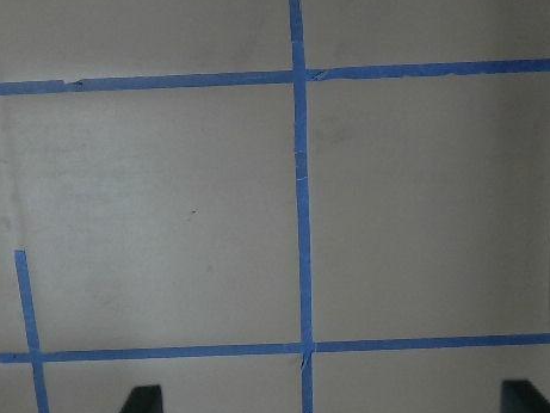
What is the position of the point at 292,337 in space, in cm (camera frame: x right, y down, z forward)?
(1.6, 11.8, 50.2)

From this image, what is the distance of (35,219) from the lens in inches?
18.87

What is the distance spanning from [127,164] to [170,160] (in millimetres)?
36

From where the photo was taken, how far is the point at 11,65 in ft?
1.47

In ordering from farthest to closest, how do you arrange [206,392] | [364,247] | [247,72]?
[206,392] > [364,247] > [247,72]

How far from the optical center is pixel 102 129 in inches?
18.08

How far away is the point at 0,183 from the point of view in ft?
1.55

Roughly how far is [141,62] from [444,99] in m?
0.25

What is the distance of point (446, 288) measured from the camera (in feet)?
1.60

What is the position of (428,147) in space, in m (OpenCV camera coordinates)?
(0.128, -0.049, 0.457)

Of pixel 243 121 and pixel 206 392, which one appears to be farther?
pixel 206 392

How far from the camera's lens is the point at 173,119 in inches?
17.96

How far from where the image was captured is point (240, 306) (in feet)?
1.62

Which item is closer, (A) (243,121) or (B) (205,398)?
(A) (243,121)

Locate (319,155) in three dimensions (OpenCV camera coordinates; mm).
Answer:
(37, -42, 461)

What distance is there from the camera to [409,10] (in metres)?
0.43

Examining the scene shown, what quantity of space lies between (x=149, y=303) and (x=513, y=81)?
36.1 centimetres

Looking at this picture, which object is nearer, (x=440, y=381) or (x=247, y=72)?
(x=247, y=72)

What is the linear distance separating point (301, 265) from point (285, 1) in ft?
0.72

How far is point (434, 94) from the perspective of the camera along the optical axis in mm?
446

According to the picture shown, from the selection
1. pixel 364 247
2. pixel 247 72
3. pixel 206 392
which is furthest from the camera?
pixel 206 392

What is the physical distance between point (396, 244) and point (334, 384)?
14.6 cm

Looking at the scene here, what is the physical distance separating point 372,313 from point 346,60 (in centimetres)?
22.1
